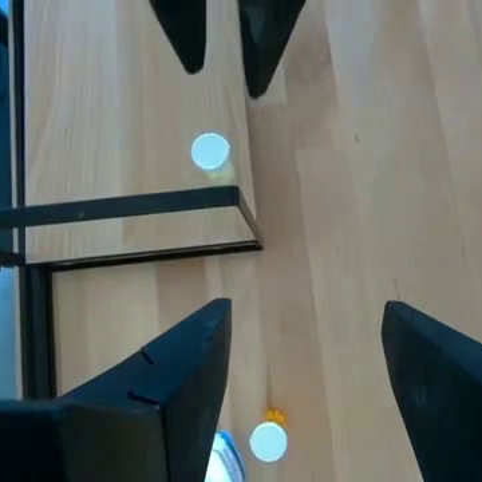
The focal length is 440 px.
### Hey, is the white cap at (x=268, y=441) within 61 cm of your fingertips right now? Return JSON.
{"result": true}

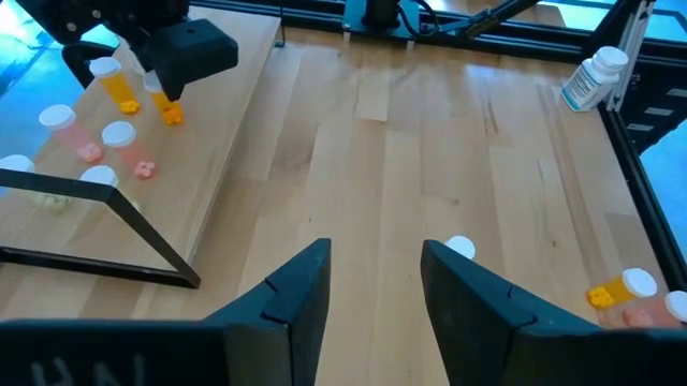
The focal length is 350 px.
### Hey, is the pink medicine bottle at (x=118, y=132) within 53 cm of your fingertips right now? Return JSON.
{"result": true}

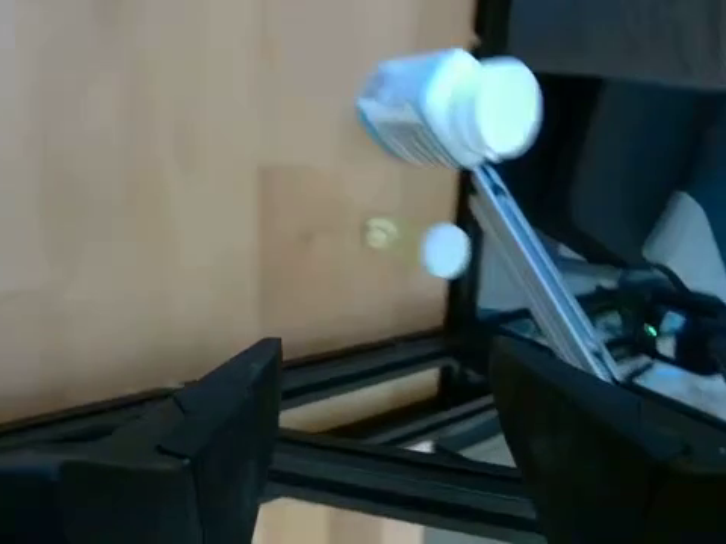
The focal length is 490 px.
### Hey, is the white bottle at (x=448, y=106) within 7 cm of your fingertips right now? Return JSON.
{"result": false}

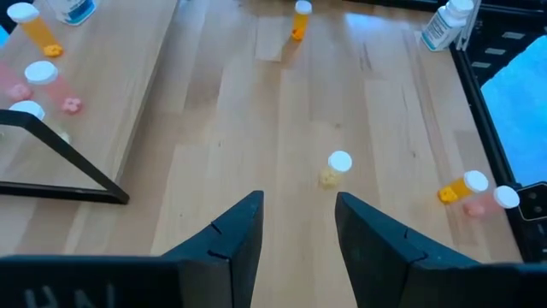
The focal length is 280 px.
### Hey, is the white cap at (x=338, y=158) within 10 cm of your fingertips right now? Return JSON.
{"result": false}

